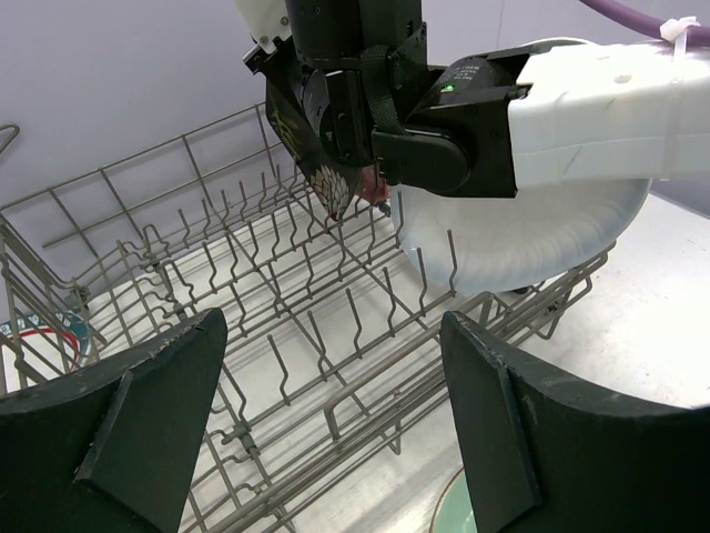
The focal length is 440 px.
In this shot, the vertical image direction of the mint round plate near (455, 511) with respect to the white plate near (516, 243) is down.
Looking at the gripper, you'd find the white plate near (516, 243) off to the right in this shot.
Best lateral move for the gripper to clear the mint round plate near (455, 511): left.
